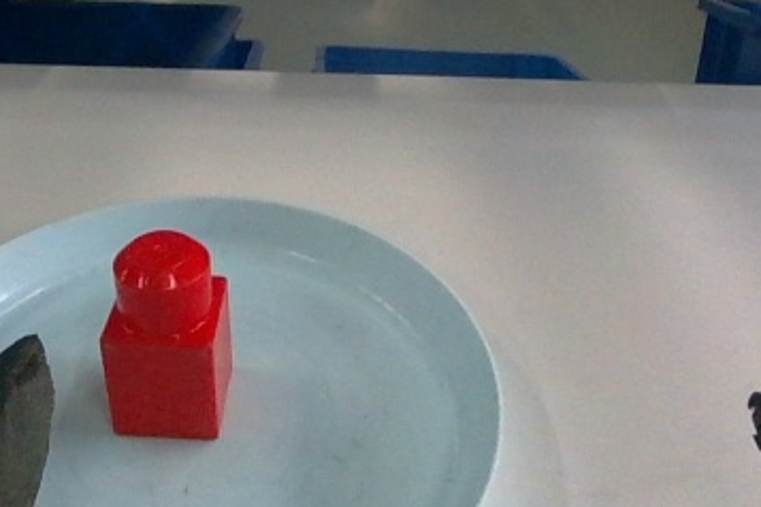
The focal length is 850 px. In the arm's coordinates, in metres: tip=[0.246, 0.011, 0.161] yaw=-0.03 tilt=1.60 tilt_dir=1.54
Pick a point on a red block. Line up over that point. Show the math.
Red block: pixel (165, 335)
Where the gripper would land: below the image
Offset right in the image ≈ -0.053 m
Offset up in the image ≈ 0.108 m
Image right, in the arm's axes = (cos(yaw), sin(yaw)) = (cos(-0.03), sin(-0.03)) = (1.000, -0.030)
Image up, in the arm's axes = (-sin(yaw), cos(yaw)) = (0.030, 1.000)
Move = offset right × image right + offset up × image up = -0.053 × (1.000, -0.030) + 0.108 × (0.030, 1.000) = (-0.050, 0.110) m
Target = tip + move = (0.246, 0.011) + (-0.050, 0.110) = (0.196, 0.121) m
Distance to move = √((-0.050)² + 0.110²) = 0.121 m
Already lined up (within 0.02 m)? 0.121 ≥ 0.02, so no
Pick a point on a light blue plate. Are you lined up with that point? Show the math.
Light blue plate: pixel (357, 437)
Where the gripper would land: below the image
Offset right in the image ≈ 0.002 m
Offset up in the image ≈ 0.109 m
Image right, in the arm's axes = (cos(yaw), sin(yaw)) = (cos(-0.03), sin(-0.03)) = (1.000, -0.030)
Image up, in the arm's axes = (-sin(yaw), cos(yaw)) = (0.030, 1.000)
Move = offset right × image right + offset up × image up = 0.002 × (1.000, -0.030) + 0.109 × (0.030, 1.000) = (0.005, 0.109) m
Target = tip + move = (0.246, 0.011) + (0.005, 0.109) = (0.251, 0.120) m
Distance to move = √(0.005² + 0.109²) = 0.109 m
Lined up (within 0.02 m)? 0.109 ≥ 0.02, so no
